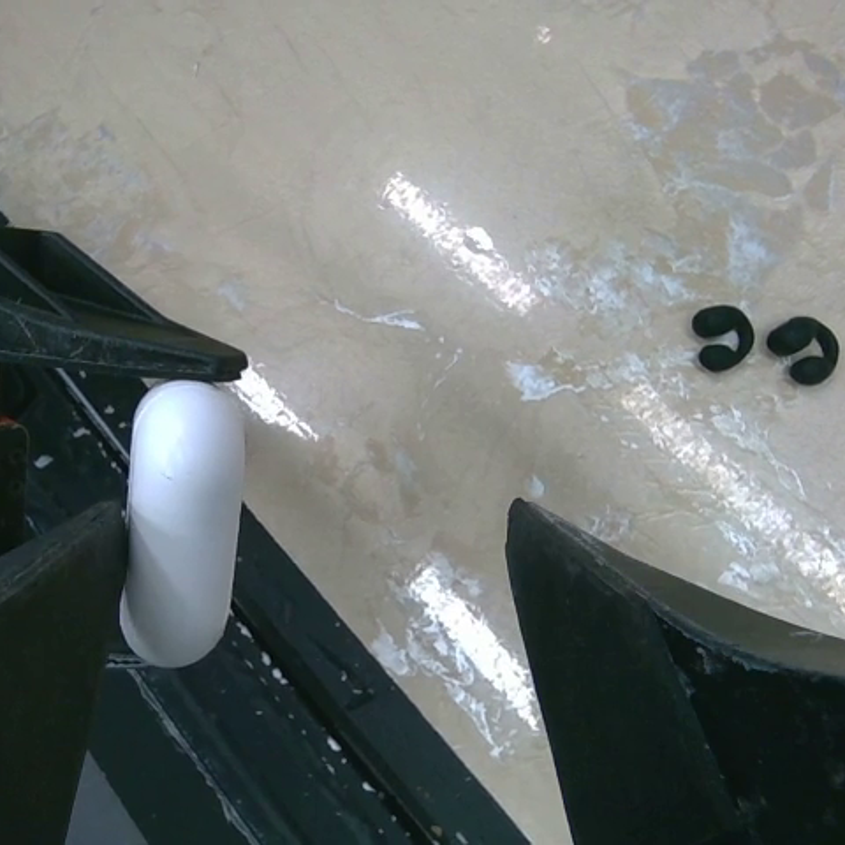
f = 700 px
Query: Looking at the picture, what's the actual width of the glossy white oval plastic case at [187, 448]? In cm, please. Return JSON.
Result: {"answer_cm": 2.3}
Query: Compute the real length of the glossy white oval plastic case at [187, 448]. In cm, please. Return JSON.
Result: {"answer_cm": 6.3}
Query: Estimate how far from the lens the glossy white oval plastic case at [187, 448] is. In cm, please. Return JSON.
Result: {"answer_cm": 14.3}
